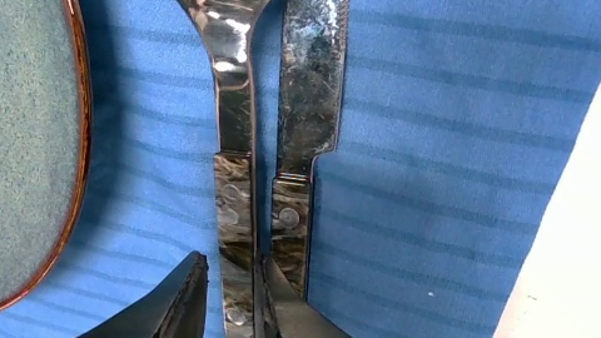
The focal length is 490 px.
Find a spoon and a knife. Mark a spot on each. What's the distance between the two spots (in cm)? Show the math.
Spoon: pixel (236, 90), depth: about 13.4 cm
Knife: pixel (309, 66), depth: about 13.2 cm
Gap across the image: about 2.1 cm
Depth gap = 13.4 - 13.2 = 0.2 cm
Total distance = sqrt(gap across the image^2 + depth gap^2) = sqrt(2.1^2 + 0.2^2) = 2.1 cm
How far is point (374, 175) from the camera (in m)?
0.139
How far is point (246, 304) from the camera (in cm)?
16.5
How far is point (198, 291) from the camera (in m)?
0.137
